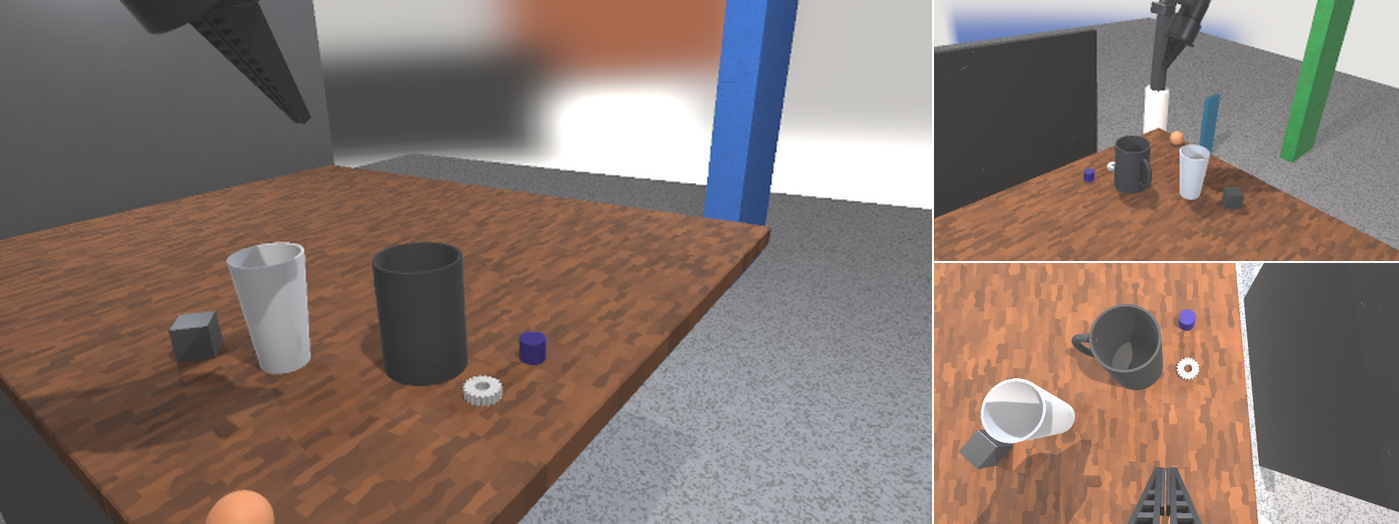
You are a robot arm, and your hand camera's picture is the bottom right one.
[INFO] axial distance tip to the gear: 0.270 metres
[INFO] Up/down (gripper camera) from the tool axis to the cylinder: Up
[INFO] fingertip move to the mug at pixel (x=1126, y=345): 0.066 metres to the left / 0.000 metres up / 0.291 metres forward
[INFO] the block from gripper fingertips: 0.323 metres
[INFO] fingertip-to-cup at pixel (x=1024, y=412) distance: 0.279 metres
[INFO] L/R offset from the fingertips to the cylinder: 0.029 metres to the right
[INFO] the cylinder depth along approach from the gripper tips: 0.294 metres
